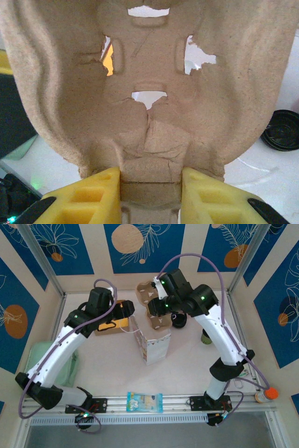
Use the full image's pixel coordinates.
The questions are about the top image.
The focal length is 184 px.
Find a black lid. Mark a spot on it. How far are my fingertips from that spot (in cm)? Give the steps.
Where the fingertips would meet: at (151, 177), depth ≈ 9.4 cm
Black lid: at (282, 131), depth ≈ 40.3 cm
Ahead = object depth - fingertip depth = 40.3 - 9.4 = 30.9 cm
Right of the fingertips ≈ 29.6 cm
Down from the fingertips ≈ 0.9 cm
Total distance = sqrt(ahead^2 + right^2 + down^2) = sqrt(30.9^2 + 29.6^2 + 0.9^2) = 42.8 cm
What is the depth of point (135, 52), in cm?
10.9
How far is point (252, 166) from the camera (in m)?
0.419
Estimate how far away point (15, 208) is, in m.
0.465
